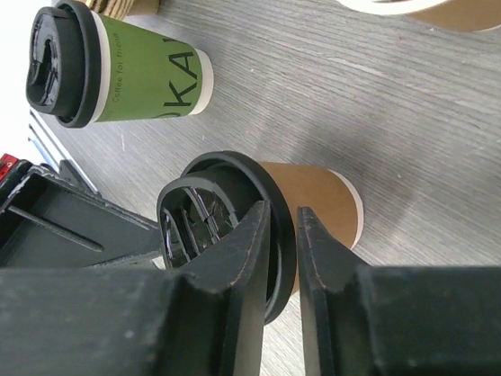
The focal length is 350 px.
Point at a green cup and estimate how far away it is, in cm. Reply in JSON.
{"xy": [101, 68], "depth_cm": 23.0}
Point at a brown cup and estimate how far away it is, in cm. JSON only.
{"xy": [317, 188], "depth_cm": 18.9}
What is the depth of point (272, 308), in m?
0.15
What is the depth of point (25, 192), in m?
0.18
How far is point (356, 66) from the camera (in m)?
0.22
